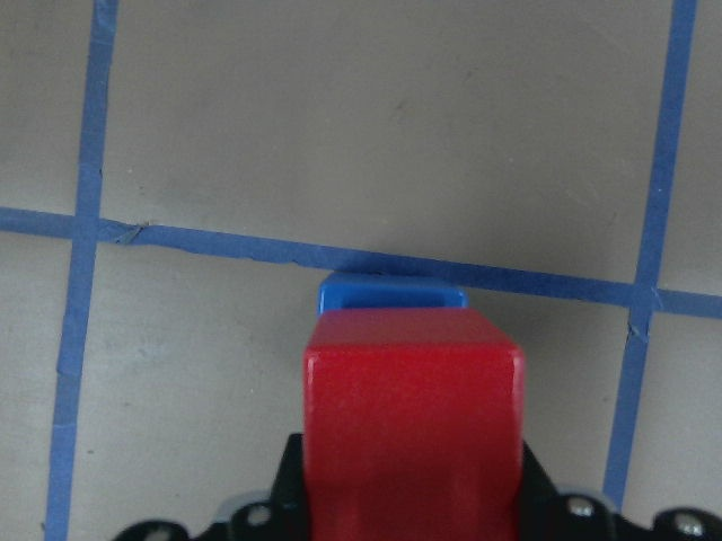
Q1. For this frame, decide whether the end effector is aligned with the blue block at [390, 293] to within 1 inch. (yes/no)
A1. no

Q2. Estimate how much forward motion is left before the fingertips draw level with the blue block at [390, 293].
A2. 2.0 centimetres

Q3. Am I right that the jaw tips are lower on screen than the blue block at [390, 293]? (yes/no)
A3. yes

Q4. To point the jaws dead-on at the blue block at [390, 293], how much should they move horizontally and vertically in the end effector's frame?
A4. 0.3 centimetres to the left, then 4.8 centimetres up

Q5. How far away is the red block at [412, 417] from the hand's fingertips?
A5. 5.0 centimetres

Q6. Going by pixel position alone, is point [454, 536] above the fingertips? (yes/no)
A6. no

